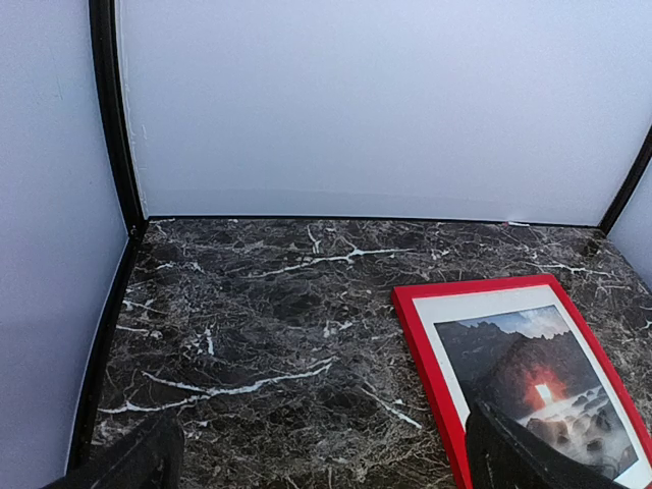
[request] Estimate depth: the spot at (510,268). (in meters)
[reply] Approximately 0.577 meters.
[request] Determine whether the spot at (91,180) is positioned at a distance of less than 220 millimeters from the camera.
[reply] No.
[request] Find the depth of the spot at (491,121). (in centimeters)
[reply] Approximately 56.4 centimeters.
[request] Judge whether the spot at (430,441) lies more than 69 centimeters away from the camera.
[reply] No.
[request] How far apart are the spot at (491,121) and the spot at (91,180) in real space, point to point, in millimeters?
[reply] Approximately 677 millimeters.
